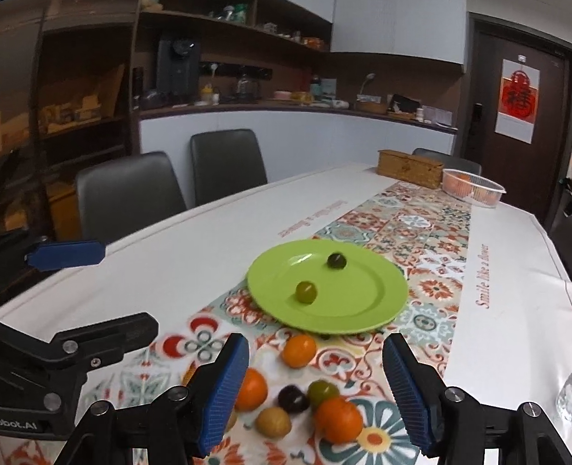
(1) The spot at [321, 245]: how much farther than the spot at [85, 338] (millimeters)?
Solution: 372 mm
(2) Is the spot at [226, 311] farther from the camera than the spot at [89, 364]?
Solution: Yes
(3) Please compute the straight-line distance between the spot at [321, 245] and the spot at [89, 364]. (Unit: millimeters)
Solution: 405 mm
